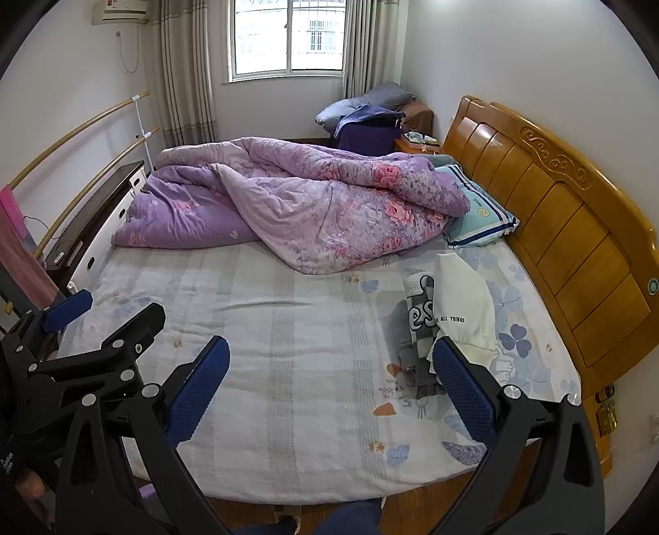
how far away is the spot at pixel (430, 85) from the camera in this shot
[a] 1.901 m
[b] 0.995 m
[a]

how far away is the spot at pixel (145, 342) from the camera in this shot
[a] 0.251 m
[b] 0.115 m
[b]

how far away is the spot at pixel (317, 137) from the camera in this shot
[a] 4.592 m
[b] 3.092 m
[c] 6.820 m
[b]

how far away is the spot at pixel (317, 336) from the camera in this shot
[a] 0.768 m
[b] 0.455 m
[a]

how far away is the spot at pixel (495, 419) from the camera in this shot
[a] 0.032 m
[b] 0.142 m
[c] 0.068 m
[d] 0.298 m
[c]

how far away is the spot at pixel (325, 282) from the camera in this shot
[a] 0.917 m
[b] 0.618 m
[a]

